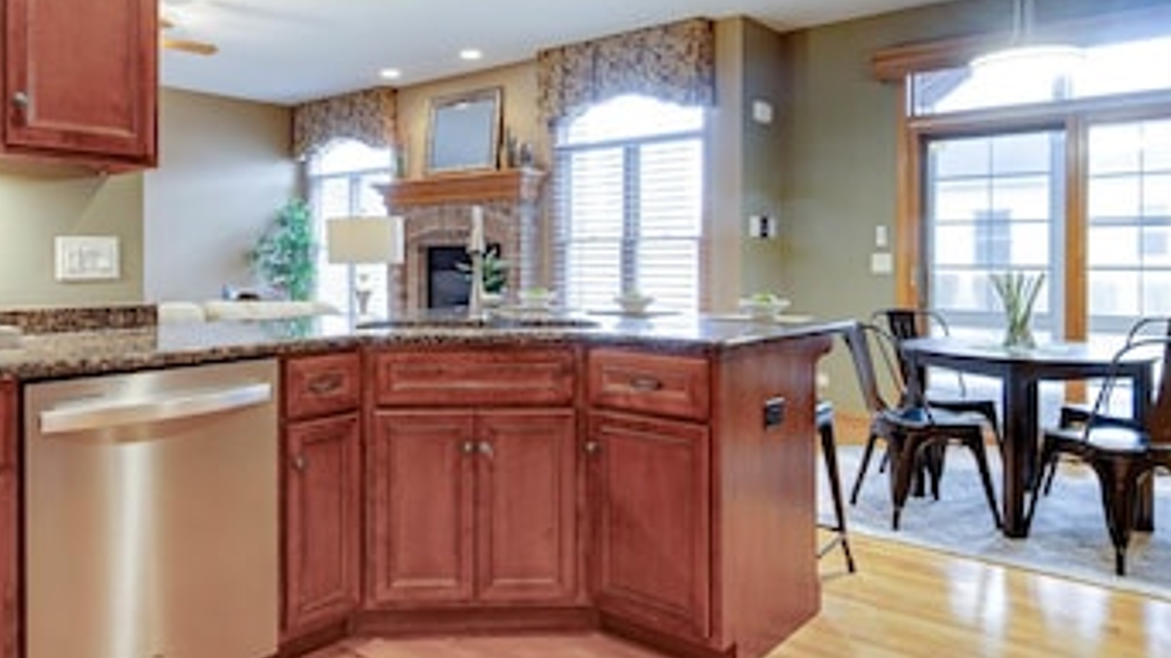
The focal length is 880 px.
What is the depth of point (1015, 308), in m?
3.97
